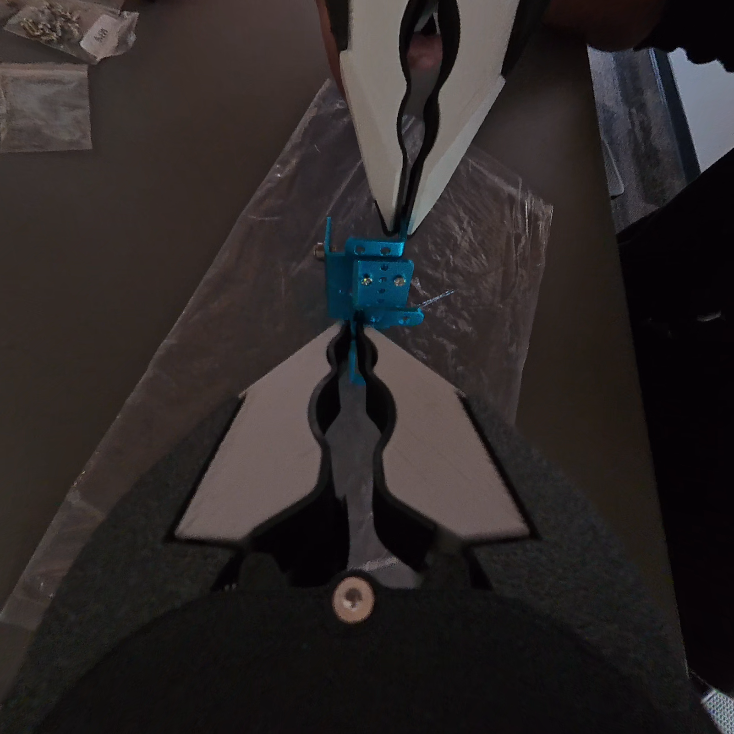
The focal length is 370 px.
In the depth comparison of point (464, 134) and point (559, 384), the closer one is point (464, 134).
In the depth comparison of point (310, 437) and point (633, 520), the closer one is point (310, 437).
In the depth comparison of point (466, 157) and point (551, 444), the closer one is point (551, 444).
